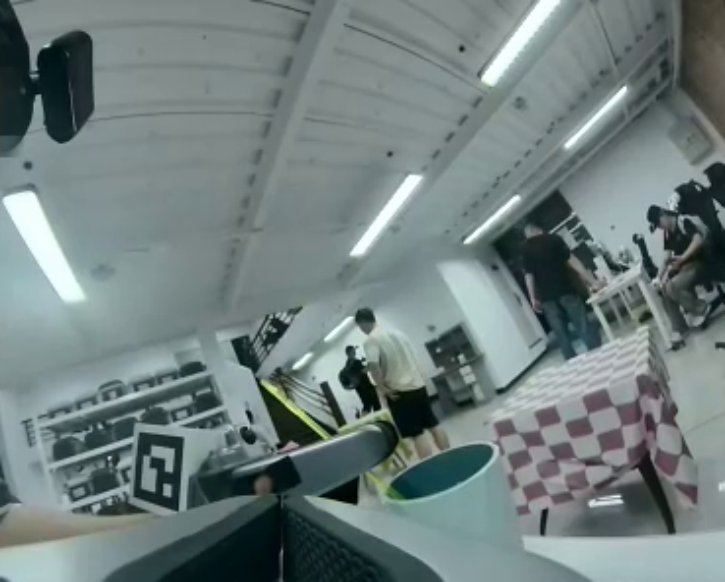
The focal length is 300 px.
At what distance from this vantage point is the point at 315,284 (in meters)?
4.81

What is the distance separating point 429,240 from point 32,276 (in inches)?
209.97

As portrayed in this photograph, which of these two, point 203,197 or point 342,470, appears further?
point 203,197

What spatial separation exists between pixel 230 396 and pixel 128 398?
3.949 feet

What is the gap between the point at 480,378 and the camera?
4.62m

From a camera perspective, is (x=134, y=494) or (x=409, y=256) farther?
(x=409, y=256)

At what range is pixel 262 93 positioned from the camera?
1.80 metres

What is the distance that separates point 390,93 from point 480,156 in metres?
2.02

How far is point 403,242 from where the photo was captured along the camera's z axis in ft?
16.39

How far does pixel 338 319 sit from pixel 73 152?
4279 mm

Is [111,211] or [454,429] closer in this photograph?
[111,211]

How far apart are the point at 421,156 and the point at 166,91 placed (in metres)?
2.64

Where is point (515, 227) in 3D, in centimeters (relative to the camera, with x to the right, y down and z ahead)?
(307.7, -132.0, 595.4)

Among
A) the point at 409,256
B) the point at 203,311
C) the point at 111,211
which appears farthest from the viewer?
the point at 409,256

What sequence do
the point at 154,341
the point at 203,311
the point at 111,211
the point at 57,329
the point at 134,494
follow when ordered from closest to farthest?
the point at 134,494
the point at 111,211
the point at 57,329
the point at 154,341
the point at 203,311

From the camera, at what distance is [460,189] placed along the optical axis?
14.705 ft

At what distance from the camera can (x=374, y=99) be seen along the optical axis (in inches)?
92.23

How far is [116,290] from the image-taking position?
2.40 meters

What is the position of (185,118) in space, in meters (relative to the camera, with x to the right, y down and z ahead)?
(-1.068, -1.174, 1.619)

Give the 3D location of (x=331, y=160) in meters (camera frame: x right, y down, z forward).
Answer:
(-0.255, -1.220, 2.721)

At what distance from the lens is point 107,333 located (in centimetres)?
279.6

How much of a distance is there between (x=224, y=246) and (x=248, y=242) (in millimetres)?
341

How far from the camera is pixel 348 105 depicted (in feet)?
7.45
